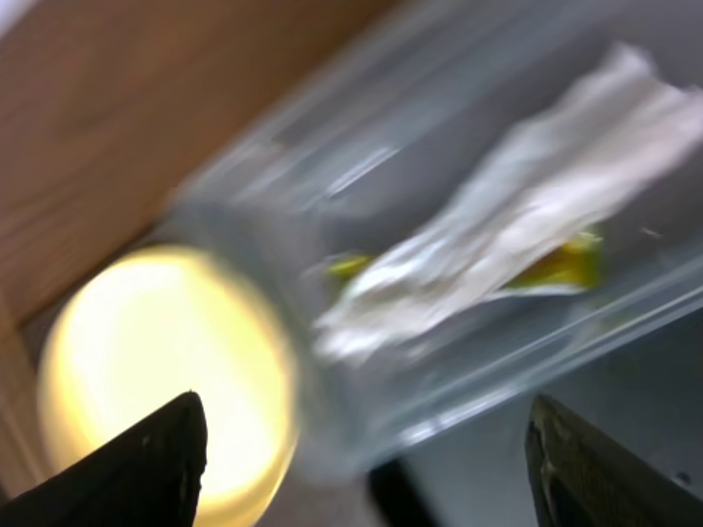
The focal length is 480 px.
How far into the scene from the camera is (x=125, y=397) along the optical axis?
34.2 cm

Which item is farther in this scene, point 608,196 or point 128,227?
point 128,227

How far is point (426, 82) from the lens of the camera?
0.872 ft

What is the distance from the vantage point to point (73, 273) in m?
0.361

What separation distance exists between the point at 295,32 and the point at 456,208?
0.158m

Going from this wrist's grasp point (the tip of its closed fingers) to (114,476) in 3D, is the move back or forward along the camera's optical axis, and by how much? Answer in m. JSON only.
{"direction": "back", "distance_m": 0.021}

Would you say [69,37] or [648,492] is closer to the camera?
[648,492]

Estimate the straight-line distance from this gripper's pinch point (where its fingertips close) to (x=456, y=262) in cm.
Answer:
15.0

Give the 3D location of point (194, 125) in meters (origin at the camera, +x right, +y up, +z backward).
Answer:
(-0.107, 0.094, -0.323)

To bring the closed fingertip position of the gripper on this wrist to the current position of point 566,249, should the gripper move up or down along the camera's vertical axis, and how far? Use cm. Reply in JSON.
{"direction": "up", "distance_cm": 4.1}

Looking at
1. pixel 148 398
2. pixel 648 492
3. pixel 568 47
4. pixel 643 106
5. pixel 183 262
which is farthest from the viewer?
pixel 148 398

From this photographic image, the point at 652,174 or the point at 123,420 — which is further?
the point at 123,420

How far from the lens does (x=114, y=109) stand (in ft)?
1.130

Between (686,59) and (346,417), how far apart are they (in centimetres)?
26.2

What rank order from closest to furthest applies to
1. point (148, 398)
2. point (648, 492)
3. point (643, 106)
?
point (648, 492)
point (643, 106)
point (148, 398)

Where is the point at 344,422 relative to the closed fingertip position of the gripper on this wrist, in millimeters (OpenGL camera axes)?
(-6, -62, -195)

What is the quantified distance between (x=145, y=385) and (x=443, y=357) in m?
0.211

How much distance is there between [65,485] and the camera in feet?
0.221

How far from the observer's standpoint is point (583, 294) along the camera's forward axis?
242mm

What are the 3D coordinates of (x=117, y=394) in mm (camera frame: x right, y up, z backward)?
(-168, -94, -344)

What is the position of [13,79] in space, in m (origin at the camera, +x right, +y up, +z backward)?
(-0.265, 0.145, -0.374)

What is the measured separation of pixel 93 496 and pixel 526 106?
9.86 inches

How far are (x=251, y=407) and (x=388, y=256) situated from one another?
14.6 cm

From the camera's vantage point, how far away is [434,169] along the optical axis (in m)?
0.266

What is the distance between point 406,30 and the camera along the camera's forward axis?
0.273m

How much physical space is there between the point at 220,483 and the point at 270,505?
0.037m

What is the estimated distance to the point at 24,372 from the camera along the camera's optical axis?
1.230ft
